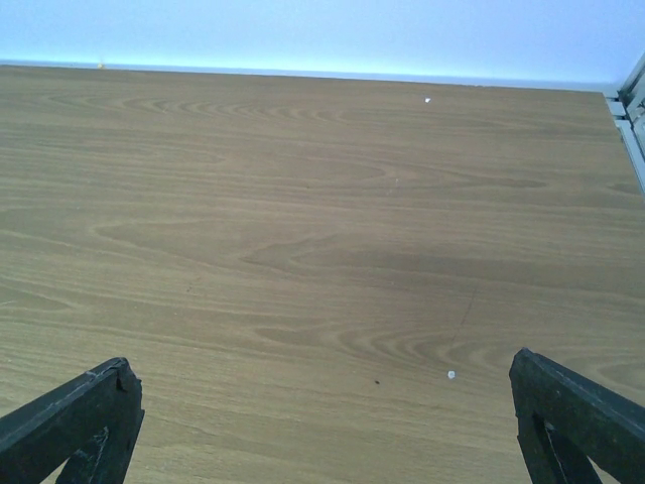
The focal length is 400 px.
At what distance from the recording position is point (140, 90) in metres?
0.442

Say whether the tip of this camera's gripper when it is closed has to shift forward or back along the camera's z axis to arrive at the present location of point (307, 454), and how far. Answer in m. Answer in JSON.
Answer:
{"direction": "forward", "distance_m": 0.139}

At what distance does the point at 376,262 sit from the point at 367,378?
0.088 m

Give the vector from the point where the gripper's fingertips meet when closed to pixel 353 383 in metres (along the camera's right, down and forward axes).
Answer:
(0.018, 0.058, 0.160)

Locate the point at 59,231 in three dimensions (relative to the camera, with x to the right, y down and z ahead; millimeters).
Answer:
(-228, -10, 337)

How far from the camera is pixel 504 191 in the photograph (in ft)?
1.102

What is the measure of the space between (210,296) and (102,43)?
0.388 metres

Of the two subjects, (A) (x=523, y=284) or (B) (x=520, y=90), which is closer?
(A) (x=523, y=284)

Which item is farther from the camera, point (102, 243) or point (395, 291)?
point (102, 243)

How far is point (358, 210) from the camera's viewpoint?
13.10 inches

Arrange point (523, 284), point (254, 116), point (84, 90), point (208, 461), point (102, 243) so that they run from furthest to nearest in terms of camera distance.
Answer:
point (84, 90), point (254, 116), point (102, 243), point (523, 284), point (208, 461)

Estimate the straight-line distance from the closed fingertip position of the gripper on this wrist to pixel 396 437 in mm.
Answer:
170

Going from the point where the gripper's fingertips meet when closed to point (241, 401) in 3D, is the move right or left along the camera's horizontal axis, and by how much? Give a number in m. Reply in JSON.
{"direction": "left", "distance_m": 0.054}

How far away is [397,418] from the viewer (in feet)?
0.795

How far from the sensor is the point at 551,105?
1.288 ft

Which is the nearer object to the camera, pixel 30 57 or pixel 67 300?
pixel 67 300

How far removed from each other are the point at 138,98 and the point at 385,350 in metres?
0.379

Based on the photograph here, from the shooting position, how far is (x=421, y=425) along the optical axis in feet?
0.786

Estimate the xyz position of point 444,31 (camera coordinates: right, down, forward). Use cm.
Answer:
(12.7, -22.2, 41.1)

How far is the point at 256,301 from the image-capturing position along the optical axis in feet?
0.956

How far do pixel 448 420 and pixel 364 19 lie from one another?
38.6 centimetres

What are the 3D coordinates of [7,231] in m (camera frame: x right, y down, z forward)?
(-0.276, -0.011, 0.340)

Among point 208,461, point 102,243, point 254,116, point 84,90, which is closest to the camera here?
point 208,461

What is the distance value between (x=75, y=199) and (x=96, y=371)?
33.5 cm

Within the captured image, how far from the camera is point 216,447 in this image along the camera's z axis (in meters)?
0.239

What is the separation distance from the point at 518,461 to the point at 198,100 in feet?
1.399

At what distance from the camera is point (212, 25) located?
0.441 meters
